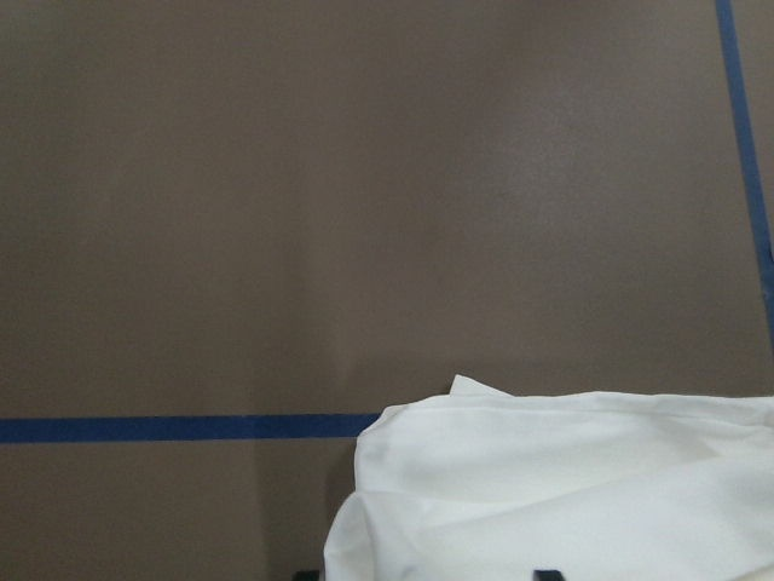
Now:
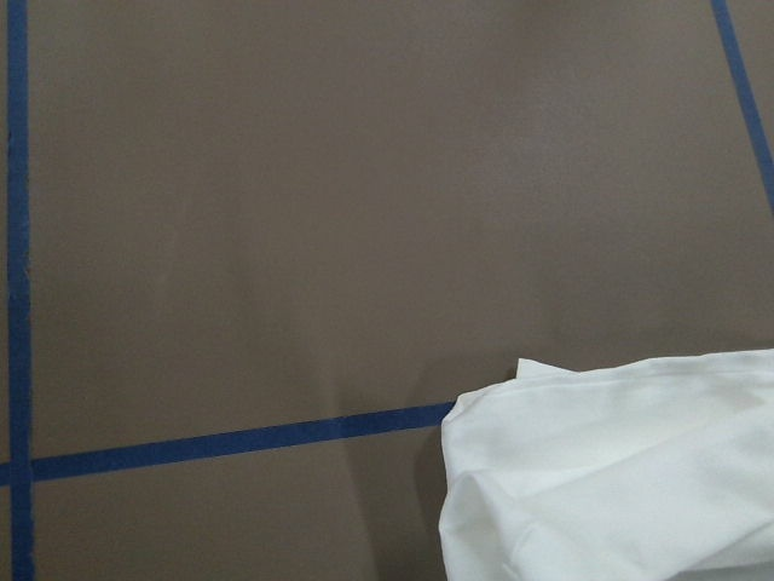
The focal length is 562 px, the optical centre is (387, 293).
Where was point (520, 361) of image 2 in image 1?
[457, 377]
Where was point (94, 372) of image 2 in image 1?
out of view
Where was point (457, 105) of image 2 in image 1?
[429, 97]
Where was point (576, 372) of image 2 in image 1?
[513, 396]
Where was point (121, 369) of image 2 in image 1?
[22, 335]
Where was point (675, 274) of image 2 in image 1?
[638, 305]
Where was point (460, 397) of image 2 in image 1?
[386, 409]
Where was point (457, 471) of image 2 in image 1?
[370, 489]
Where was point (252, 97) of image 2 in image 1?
[208, 61]
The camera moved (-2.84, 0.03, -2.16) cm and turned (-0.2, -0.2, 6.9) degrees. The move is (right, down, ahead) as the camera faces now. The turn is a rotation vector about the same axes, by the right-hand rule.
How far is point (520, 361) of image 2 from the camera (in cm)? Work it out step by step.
Match in image 1: (457, 377)
Lens distortion: small
Without the rotation = (457, 377) rotated by (0.2, 0.2, -6.9) degrees = (468, 366)
Disparity in x = 468 - 520 = -52 px
Pixels from centre = 468 - 387 = 81 px
Depth = (focal length * move right - pixels from centre * move ahead) / disparity = (562 * (-2.84) - 81 * (-2.16)) / (-52) = (-1596.08 - (-174.96)) / (-52) = -1421.12 / (-52) = 27.3 cm
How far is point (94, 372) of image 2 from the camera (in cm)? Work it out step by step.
Match in image 1: out of view, so can't triangulate
Estimated depth: about 26.2 cm
